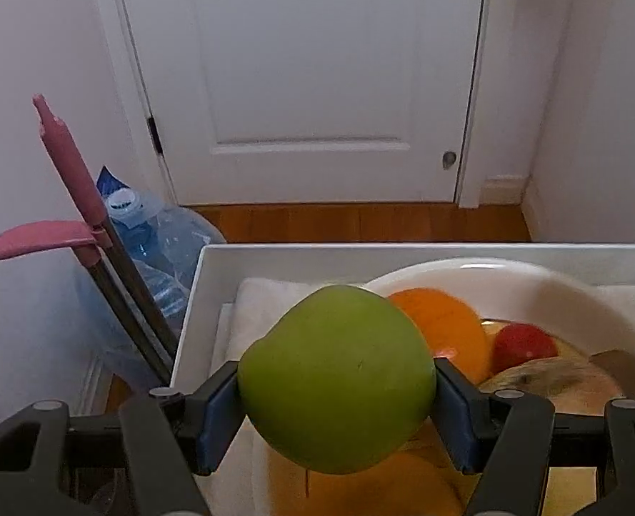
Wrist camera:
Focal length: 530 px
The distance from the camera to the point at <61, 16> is 86.1 centimetres.
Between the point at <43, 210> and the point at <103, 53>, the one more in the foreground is the point at <43, 210>.
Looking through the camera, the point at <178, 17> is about 103.0 centimetres away.
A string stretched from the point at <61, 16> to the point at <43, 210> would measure 37.5 centimetres.
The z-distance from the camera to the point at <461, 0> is 97.8 centimetres.
